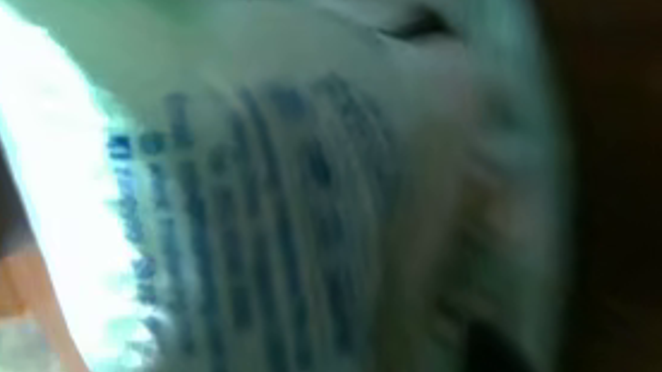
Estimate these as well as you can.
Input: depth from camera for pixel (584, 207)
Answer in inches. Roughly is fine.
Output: 3
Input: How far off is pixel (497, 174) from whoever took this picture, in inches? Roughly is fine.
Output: 3
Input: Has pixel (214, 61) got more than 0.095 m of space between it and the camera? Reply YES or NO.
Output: NO
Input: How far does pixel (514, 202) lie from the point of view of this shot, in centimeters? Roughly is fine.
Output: 9
